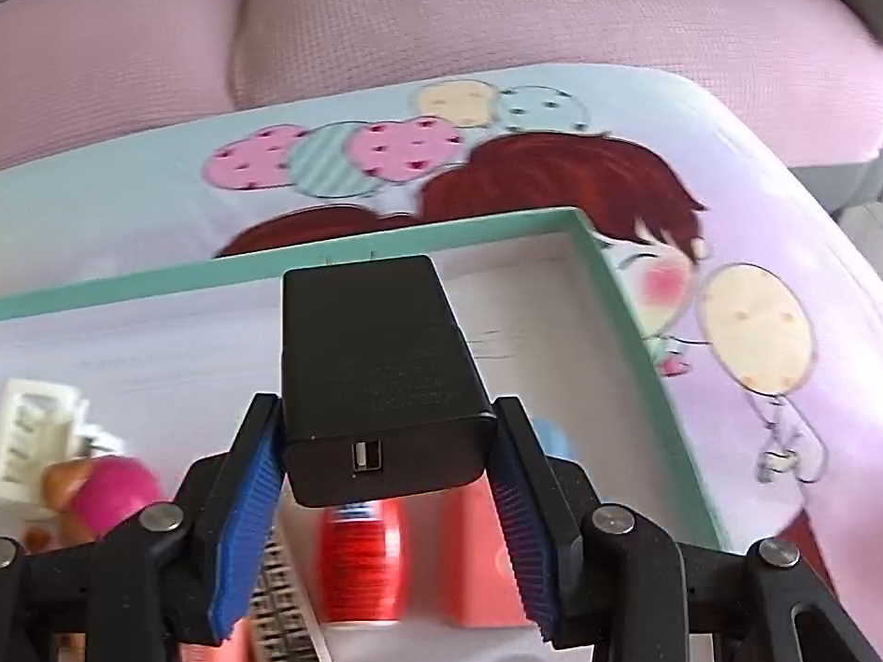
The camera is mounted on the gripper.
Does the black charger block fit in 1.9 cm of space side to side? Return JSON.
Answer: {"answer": false}
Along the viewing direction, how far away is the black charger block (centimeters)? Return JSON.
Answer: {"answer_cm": 10.6}
